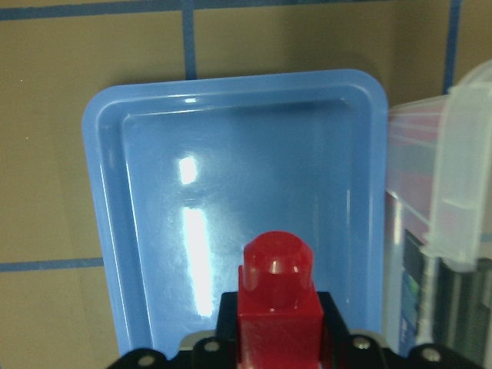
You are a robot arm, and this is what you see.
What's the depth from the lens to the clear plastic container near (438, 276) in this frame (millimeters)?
193

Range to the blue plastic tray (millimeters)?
344

